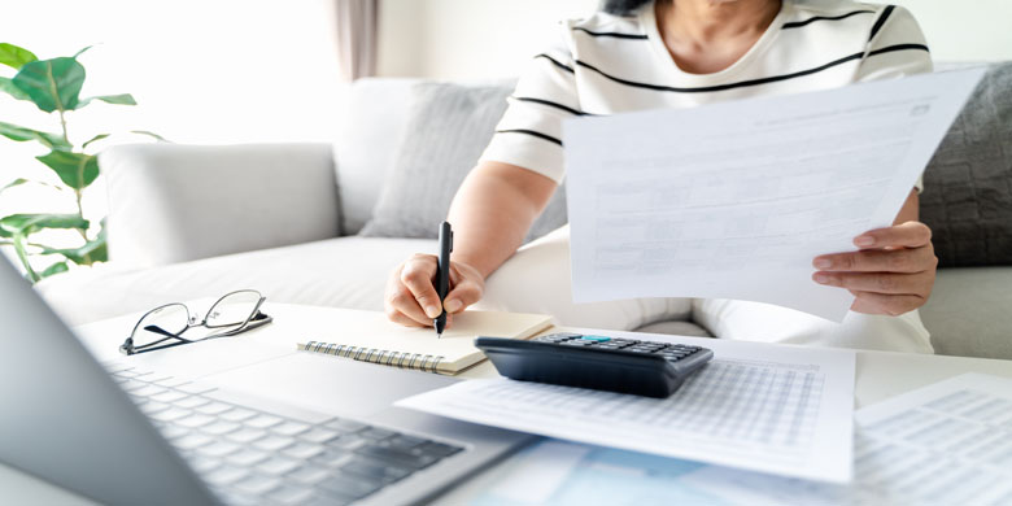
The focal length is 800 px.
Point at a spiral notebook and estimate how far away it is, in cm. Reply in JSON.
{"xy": [423, 340], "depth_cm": 66.0}
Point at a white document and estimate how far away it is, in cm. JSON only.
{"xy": [696, 418], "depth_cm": 46.0}
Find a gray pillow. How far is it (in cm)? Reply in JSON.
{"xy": [443, 161], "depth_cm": 154.7}
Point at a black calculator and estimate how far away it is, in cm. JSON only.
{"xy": [597, 361], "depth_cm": 49.8}
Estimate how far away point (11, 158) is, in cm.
189.5
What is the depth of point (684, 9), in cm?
101.8
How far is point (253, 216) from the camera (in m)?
1.588
